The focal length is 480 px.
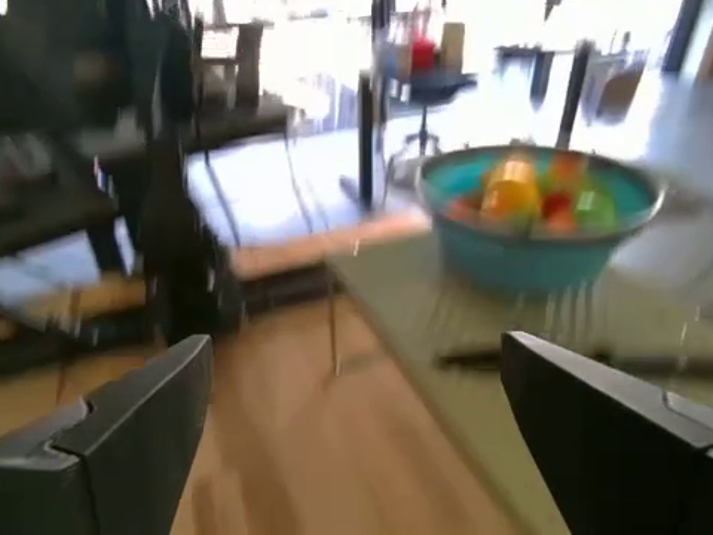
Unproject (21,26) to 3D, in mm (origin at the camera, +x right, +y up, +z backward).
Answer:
(-152, 110, -205)

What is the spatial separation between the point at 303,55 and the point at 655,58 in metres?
3.347

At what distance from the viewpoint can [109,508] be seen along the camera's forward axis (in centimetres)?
6.0

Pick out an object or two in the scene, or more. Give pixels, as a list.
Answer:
- bowl (535, 208)

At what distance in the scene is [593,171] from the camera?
462mm

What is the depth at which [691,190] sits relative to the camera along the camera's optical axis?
2887mm

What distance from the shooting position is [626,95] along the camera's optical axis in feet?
13.072

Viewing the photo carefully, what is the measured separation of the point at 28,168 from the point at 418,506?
0.892 meters

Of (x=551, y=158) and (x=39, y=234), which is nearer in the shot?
(x=551, y=158)

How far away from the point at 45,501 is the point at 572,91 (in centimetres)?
335.5

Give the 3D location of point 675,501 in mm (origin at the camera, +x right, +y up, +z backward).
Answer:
(41, -30, -65)

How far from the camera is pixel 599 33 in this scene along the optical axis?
8.769 feet

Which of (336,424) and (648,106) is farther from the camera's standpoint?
(648,106)

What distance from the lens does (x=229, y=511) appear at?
1.337ft

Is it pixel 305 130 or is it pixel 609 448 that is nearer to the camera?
pixel 609 448

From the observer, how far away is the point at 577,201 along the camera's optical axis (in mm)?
406

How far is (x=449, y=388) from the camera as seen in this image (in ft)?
1.082

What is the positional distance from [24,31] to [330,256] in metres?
0.311
